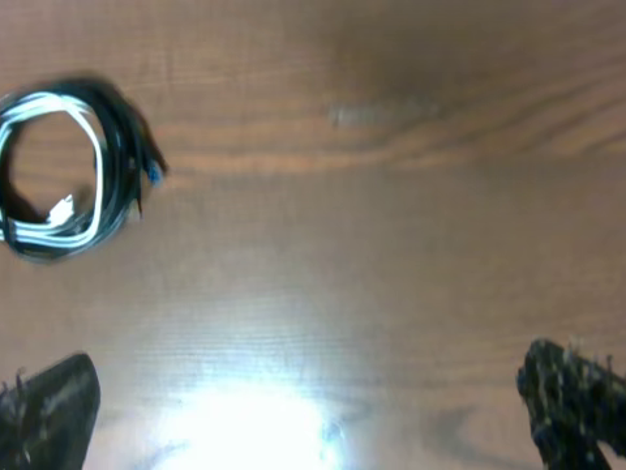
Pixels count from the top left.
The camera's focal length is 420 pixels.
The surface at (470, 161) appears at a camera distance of 322 mm.
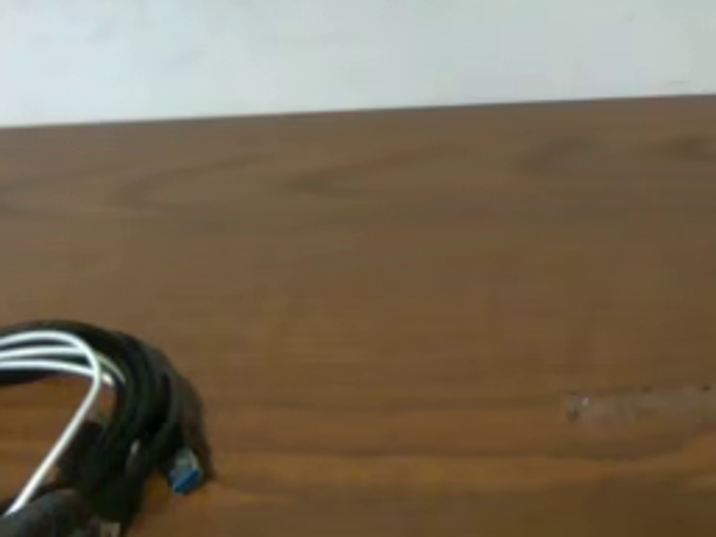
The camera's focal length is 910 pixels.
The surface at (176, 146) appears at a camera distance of 609 mm.
